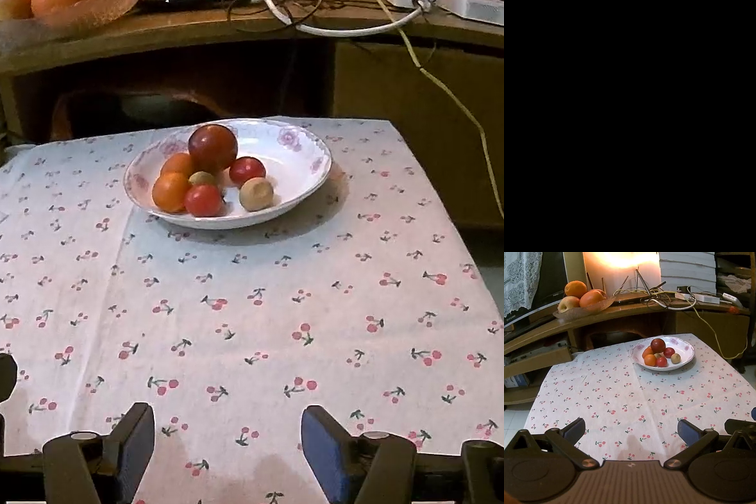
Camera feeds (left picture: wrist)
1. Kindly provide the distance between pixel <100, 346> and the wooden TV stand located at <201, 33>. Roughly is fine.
36 cm
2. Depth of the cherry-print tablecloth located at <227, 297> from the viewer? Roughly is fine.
33 cm
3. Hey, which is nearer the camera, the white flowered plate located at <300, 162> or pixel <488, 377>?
pixel <488, 377>
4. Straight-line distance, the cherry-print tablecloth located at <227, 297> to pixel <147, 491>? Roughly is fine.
15 cm
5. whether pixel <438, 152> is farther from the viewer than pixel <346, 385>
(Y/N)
Y
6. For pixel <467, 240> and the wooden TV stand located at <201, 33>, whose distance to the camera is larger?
pixel <467, 240>
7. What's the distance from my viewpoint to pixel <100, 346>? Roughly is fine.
30 cm
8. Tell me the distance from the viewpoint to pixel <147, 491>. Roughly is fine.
21 cm
